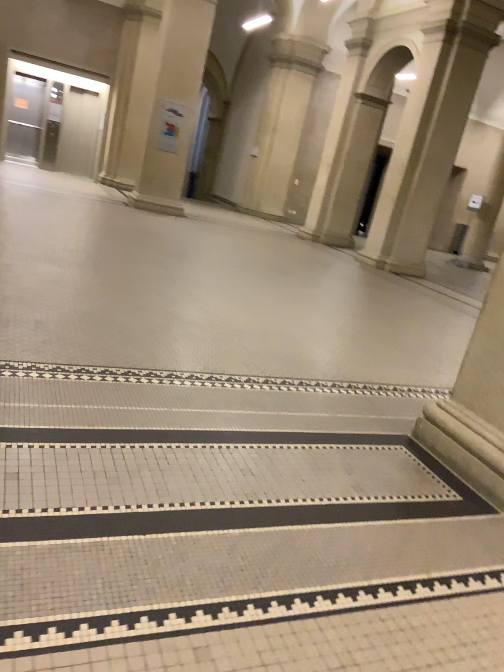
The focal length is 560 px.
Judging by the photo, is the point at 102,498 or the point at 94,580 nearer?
the point at 94,580

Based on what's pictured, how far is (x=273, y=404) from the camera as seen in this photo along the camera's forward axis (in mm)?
3178

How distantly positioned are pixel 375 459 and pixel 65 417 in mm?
1508

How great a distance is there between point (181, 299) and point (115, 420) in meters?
2.34

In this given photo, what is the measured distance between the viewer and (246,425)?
9.35 feet

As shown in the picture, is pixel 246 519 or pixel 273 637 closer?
pixel 273 637

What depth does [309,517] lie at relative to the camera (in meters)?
2.18

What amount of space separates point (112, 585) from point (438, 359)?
151 inches

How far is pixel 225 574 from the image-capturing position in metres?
1.76

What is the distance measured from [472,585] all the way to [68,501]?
4.74ft

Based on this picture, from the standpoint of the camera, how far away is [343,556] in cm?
199

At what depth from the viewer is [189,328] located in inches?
163

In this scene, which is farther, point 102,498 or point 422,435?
point 422,435

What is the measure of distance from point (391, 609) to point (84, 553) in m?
0.98

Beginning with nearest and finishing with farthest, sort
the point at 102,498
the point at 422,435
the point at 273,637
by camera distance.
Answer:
the point at 273,637 → the point at 102,498 → the point at 422,435

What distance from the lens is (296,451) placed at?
271cm

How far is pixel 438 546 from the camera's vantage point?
2180 mm

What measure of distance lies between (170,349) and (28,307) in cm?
105

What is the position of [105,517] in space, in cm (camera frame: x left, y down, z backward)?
(49, 63, -188)

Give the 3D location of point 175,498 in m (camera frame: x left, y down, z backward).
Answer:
(0.28, 0.63, -2.09)

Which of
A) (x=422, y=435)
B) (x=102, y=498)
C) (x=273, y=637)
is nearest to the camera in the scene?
(x=273, y=637)

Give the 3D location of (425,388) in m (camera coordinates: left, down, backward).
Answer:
(-1.24, 0.43, -3.99)

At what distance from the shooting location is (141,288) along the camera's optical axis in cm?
485
